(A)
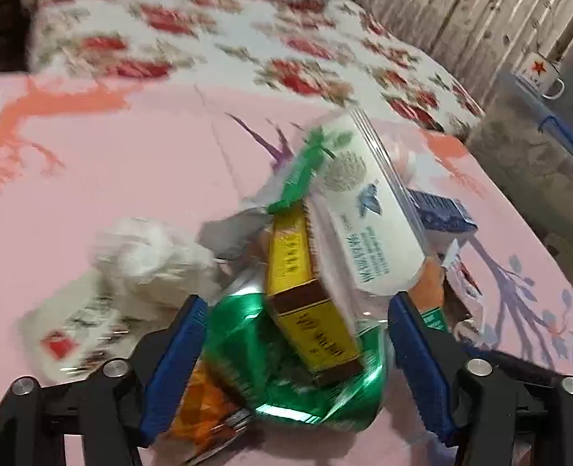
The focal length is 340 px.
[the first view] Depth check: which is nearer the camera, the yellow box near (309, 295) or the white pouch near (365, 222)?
yellow box
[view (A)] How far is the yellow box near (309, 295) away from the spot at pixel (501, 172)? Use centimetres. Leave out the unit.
78.4
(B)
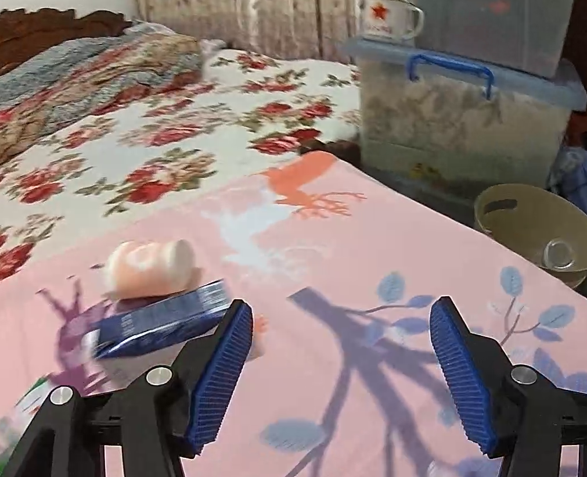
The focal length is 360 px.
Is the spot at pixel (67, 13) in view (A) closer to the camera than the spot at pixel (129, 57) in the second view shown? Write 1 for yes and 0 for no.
1
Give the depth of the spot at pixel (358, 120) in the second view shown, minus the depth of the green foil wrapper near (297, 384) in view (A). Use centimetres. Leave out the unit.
78.1
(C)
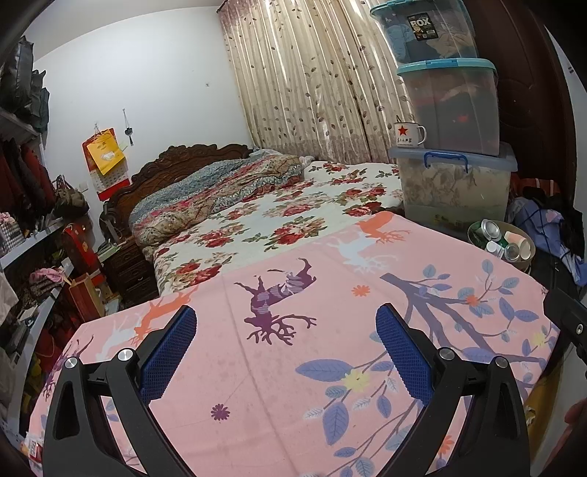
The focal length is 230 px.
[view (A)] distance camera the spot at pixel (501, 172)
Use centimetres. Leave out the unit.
70.6
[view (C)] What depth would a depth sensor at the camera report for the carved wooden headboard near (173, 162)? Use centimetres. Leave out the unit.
196.4
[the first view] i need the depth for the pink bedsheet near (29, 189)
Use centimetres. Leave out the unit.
20.4
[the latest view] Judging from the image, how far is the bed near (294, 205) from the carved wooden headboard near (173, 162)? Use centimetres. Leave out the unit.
158.2
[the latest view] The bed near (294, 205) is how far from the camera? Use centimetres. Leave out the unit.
116.2
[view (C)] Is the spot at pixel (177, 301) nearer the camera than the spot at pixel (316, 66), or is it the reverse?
spot at pixel (177, 301)
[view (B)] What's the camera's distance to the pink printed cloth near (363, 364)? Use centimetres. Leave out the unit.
27.5
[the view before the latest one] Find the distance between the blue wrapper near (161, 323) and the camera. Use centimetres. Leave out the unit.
25.5
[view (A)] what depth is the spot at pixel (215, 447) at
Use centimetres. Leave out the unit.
13.7
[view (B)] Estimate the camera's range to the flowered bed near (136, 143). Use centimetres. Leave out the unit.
90.9
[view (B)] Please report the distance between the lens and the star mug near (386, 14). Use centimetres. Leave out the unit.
54.2
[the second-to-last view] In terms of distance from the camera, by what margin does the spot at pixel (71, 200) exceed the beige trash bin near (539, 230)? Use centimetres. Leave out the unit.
17.9
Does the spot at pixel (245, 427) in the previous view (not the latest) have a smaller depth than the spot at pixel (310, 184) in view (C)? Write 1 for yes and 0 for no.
1
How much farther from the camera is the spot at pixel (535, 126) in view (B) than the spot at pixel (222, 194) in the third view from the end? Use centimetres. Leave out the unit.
19.7
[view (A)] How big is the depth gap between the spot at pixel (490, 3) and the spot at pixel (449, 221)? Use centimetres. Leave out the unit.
71.8
